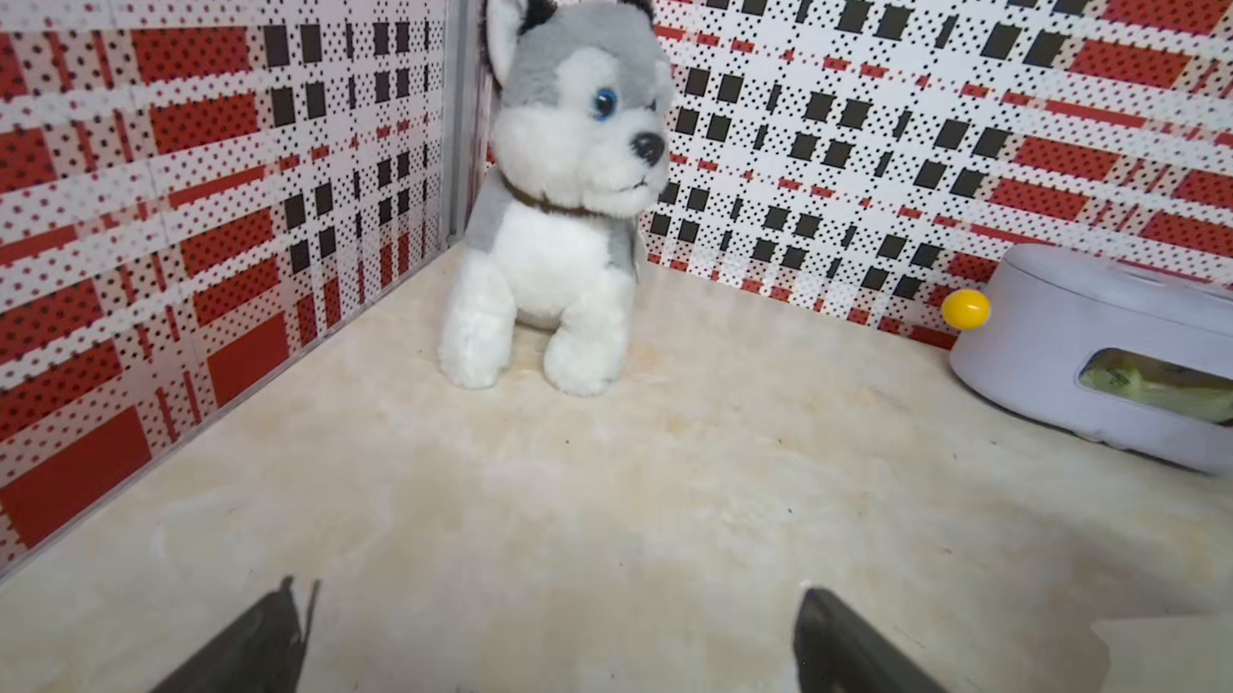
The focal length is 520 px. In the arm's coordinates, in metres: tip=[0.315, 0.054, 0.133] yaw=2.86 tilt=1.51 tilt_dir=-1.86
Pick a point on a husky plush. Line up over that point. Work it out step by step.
Husky plush: pixel (563, 190)
Spot straight below the gripper: below the image
Error right in the image ≈ 0.011 m
Error up in the image ≈ 0.221 m
Image right, in the arm's axes = (cos(yaw), sin(yaw)) = (cos(2.86), sin(2.86)) = (-0.961, 0.278)
Image up, in the arm's axes = (-sin(yaw), cos(yaw)) = (-0.278, -0.961)
Move = error right × image right + error up × image up = 0.011 × (-0.961, 0.278) + 0.221 × (-0.278, -0.961) = (-0.072, -0.209) m
New position = tip + move = (0.315, 0.054) + (-0.072, -0.209) = (0.243, -0.155) m
Length of the move = √((-0.072)² + (-0.209)²) = 0.221 m
Lined up already (within 0.02 m)? 0.221 ≥ 0.02, so no
